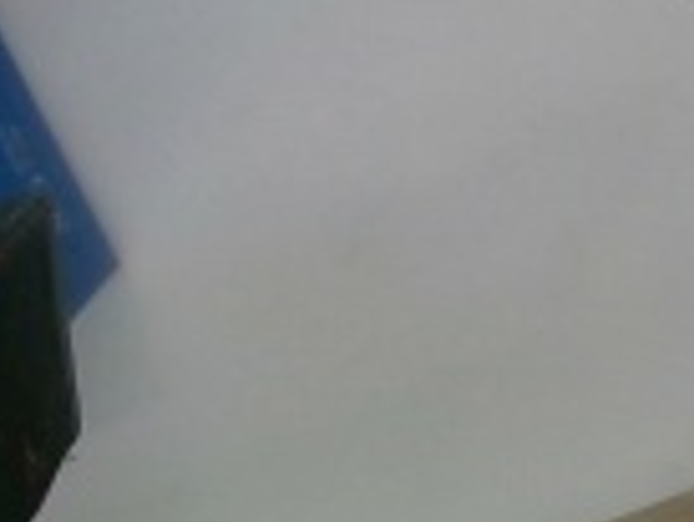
How far back from the lens is pixel column 463, row 195?
Answer:
Relative to the camera, pixel column 463, row 195 sits at a depth of 12.7 inches.
How far back from the lens is pixel column 392, row 154?
Answer:
Relative to the camera, pixel column 392, row 154 sits at a depth of 12.6 inches.
How far back from the lens is pixel column 544, row 32?
Answer:
Relative to the camera, pixel column 544, row 32 sits at a depth of 12.1 inches.
How far back from the lens is pixel column 580, row 489?
Answer:
Relative to the camera, pixel column 580, row 489 sits at a depth of 13.8 inches.
How far back from the lens is pixel column 650, row 78?
Answer:
Relative to the camera, pixel column 650, row 78 sits at a depth of 12.3 inches.
How far back from the lens is pixel column 656, row 98?
Answer:
Relative to the camera, pixel column 656, row 98 sits at a depth of 12.3 inches.
